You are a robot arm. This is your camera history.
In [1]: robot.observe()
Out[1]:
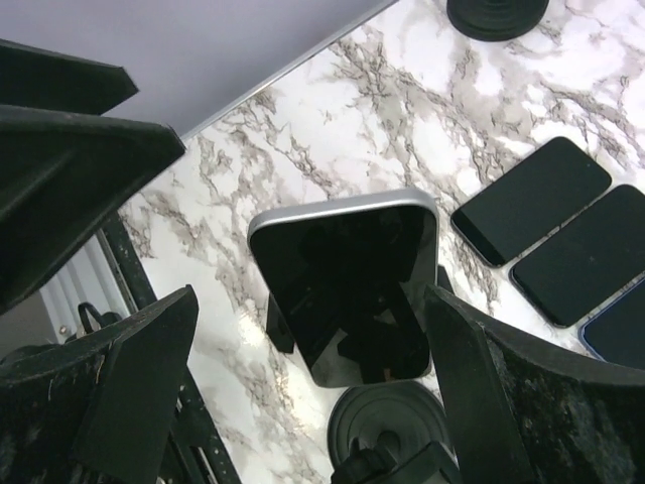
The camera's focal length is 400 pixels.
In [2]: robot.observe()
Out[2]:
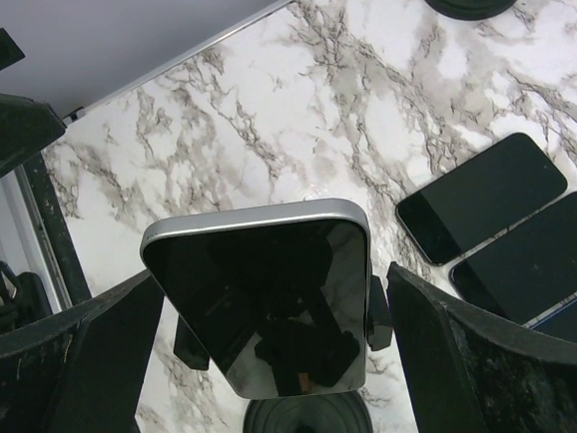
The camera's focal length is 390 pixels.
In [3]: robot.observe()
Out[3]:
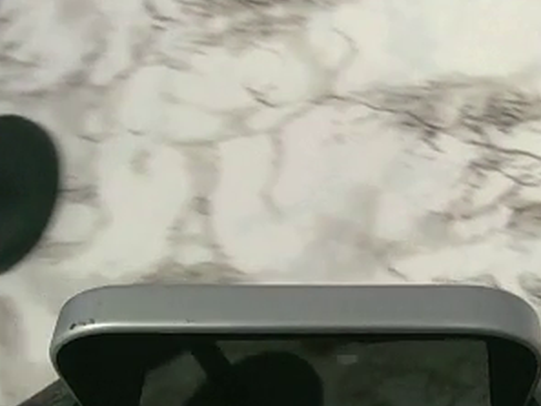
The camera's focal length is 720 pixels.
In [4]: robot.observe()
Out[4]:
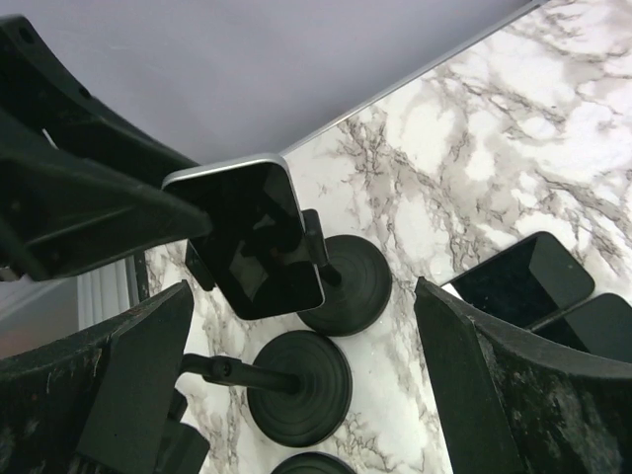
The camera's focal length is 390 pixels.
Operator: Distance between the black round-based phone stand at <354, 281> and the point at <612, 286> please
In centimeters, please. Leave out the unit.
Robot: 23.0
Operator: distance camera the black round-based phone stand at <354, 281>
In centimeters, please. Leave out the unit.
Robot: 40.6
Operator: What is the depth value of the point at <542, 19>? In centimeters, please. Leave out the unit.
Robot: 47.3
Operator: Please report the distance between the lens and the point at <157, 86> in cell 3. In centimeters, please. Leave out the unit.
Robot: 46.8
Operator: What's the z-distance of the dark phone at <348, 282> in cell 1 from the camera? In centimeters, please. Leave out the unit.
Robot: 20.5
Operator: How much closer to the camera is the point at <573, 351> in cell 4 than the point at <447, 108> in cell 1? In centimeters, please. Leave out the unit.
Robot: 35.8
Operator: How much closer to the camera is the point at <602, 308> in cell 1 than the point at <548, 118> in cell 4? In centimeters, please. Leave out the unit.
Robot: 6.4
